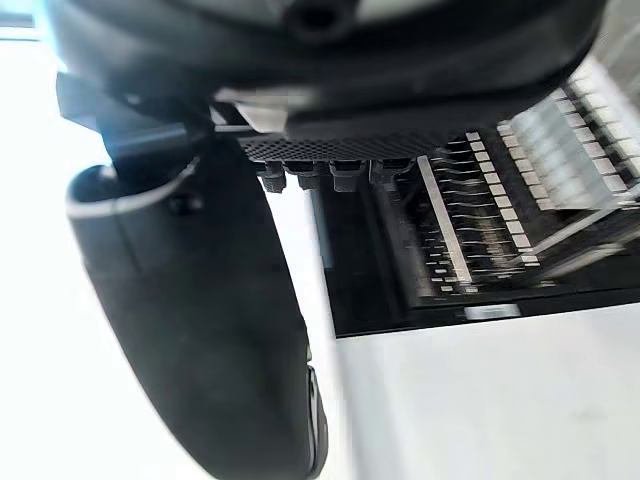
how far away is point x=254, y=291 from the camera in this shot About 0.062 metres.
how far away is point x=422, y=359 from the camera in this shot About 0.313 metres.
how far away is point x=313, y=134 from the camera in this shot About 0.066 metres.
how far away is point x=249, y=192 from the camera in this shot About 0.062 metres.
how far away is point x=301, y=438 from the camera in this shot About 0.073 metres.
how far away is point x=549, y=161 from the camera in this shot About 0.511 metres.
